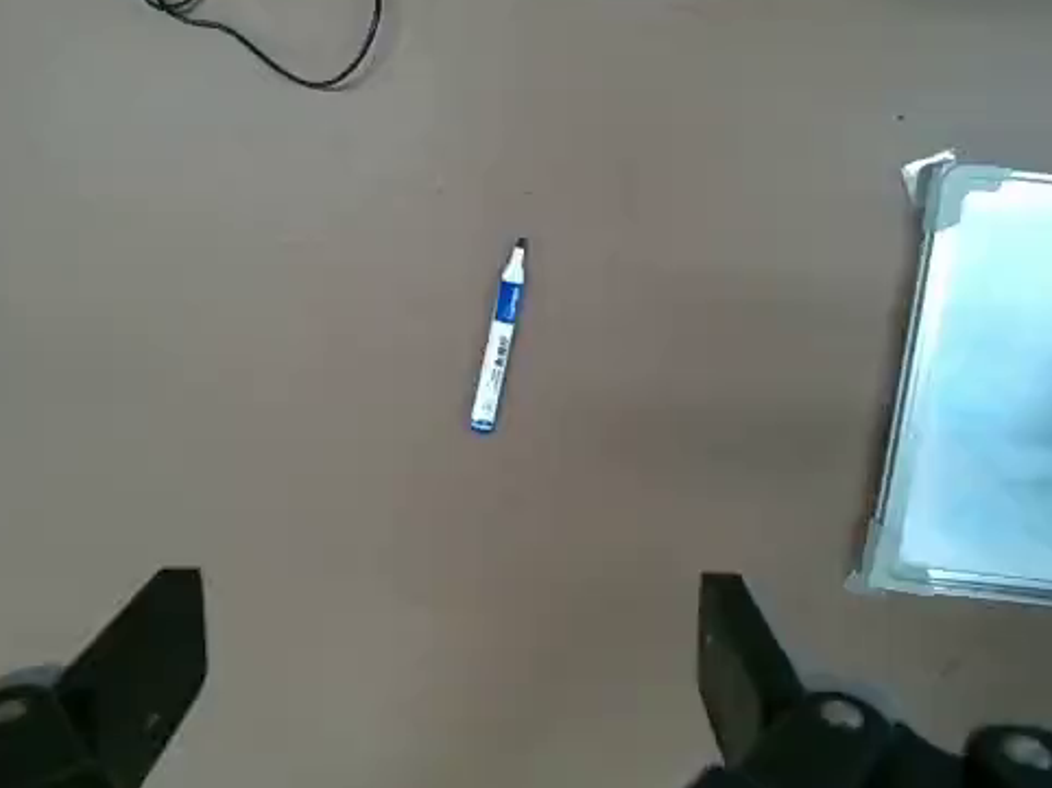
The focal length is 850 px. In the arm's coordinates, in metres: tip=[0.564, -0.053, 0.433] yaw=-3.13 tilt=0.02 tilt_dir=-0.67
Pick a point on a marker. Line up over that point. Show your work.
Marker: pixel (509, 287)
Going straight down, the gripper lands at: (510, 315)
Gap right in the picture ≈ -0.001 m
Gap up in the picture ≈ 0.019 m
Picture right, in the arm's axes = (cos(yaw), sin(yaw)) = (cos(-3.13), sin(-3.13)) = (-1.000, -0.012)
Picture up, in the arm's axes = (-sin(yaw), cos(yaw)) = (0.012, -1.000)
Move = gap right × picture right + gap up × picture up = -0.001 × (-1.000, -0.012) + 0.019 × (0.012, -1.000) = (0.001, -0.019) m
Goal = tip + move = (0.564, -0.053) + (0.001, -0.019) = (0.565, -0.072) m
Distance to move = √(0.001² + (-0.019)²) = 0.019 m
Already lined up (within 0.02 m)? 0.019 < 0.02, so yes
